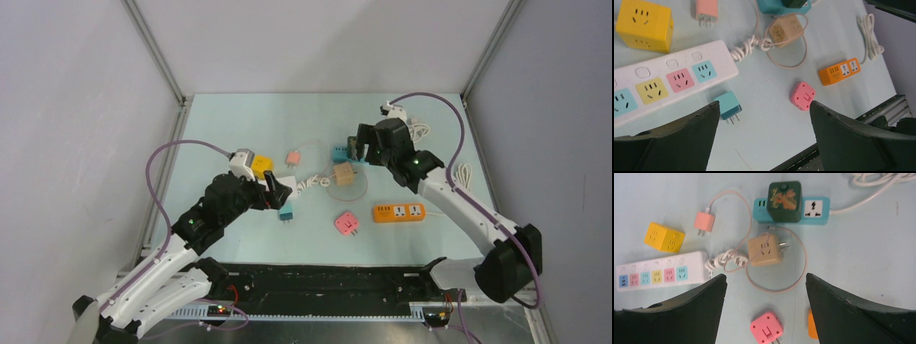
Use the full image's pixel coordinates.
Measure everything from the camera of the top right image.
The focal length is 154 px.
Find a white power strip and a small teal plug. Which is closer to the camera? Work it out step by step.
White power strip: pixel (674, 76), depth ≈ 25.2 cm
Small teal plug: pixel (727, 105), depth ≈ 28.6 cm
Comparison: 25.2 < 28.6
Answer: white power strip
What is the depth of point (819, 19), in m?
0.50
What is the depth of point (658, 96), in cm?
23.6
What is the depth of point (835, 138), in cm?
9.4
